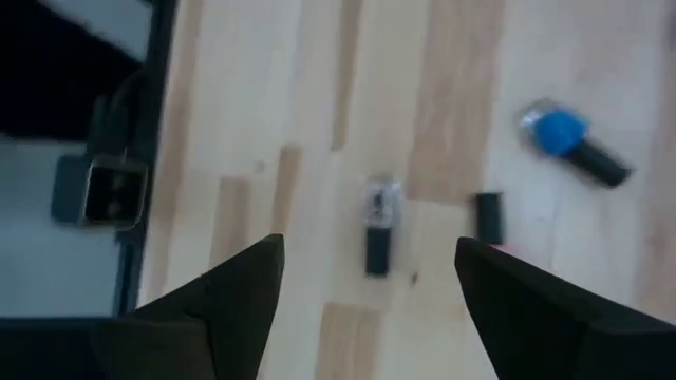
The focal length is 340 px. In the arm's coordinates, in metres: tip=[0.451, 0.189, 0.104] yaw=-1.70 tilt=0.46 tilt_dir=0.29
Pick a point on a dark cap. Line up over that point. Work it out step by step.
Dark cap: pixel (378, 252)
Where the gripper would land: (389, 233)
Error right in the picture ≈ -0.008 m
Error up in the picture ≈ -0.012 m
Picture right, in the arm's axes = (cos(yaw), sin(yaw)) = (cos(-1.70), sin(-1.70)) = (-0.129, -0.992)
Picture up, in the arm's axes = (-sin(yaw), cos(yaw)) = (0.992, -0.129)
Move = error right × picture right + error up × picture up = -0.008 × (-0.129, -0.992) + (-0.012) × (0.992, -0.129) = (-0.011, 0.009) m
Goal = tip + move = (0.451, 0.189) + (-0.011, 0.009) = (0.440, 0.198) m
Length of the move = √((-0.011)² + 0.009²) = 0.014 m
Lined up to begin with (within 0.02 m)? 0.014 < 0.02, so yes
